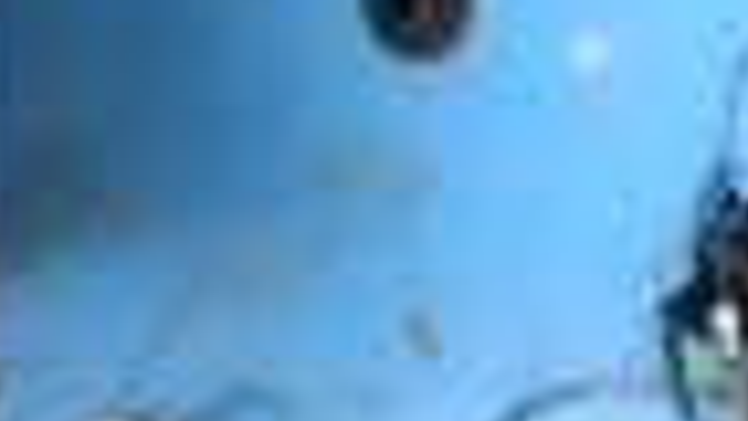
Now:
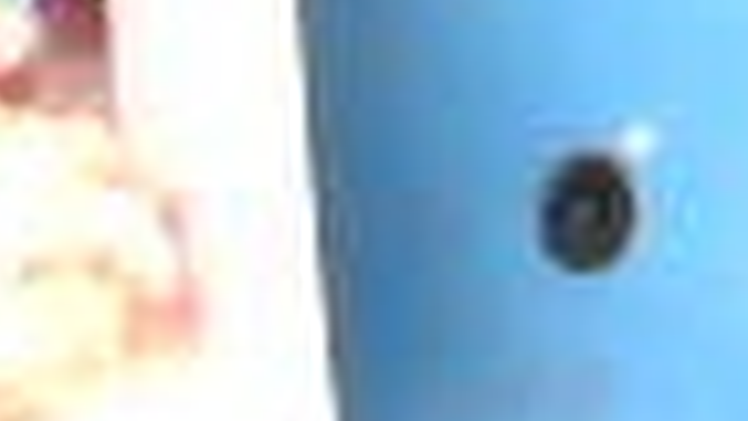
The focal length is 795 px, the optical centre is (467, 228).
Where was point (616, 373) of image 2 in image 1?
[449, 181]
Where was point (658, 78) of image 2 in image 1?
out of view
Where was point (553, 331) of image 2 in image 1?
[377, 122]
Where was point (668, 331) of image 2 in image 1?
[512, 148]
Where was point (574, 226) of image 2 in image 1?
[410, 15]
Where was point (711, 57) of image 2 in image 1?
out of view
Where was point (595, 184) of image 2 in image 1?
out of view
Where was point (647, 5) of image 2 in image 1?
out of view
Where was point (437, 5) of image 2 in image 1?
out of view
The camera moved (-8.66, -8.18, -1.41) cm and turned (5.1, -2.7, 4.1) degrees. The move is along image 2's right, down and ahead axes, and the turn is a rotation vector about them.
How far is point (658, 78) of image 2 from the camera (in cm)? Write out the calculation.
In image 1: out of view, so can't triangulate
Estimated depth ≈ 49.7 cm
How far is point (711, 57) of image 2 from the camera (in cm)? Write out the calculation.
In image 1: out of view, so can't triangulate
Estimated depth ≈ 52.4 cm
